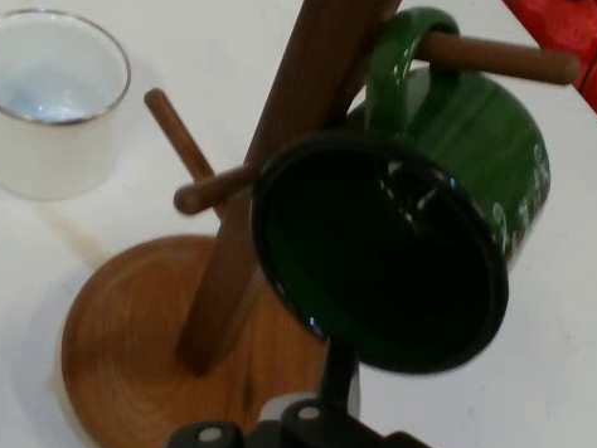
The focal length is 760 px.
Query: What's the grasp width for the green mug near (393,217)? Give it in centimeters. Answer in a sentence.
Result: From the image, the width of the green mug near (393,217) is estimated at 6.8 centimeters.
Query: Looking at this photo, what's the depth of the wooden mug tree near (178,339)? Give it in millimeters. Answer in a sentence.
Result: From where the picture was taken, the wooden mug tree near (178,339) is about 424 millimeters away.
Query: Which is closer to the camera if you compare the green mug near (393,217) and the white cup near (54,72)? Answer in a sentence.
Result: Looking at the green mug near (393,217) and the white cup near (54,72), what sits nearer the lens is the green mug.
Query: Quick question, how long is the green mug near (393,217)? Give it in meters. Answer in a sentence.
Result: From one end to the other, the green mug near (393,217) is roughly 0.109 meters.
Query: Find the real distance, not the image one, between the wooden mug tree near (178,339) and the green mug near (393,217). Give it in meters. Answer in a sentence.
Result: The distance of the wooden mug tree near (178,339) from the green mug near (393,217) is about 0.178 meters.
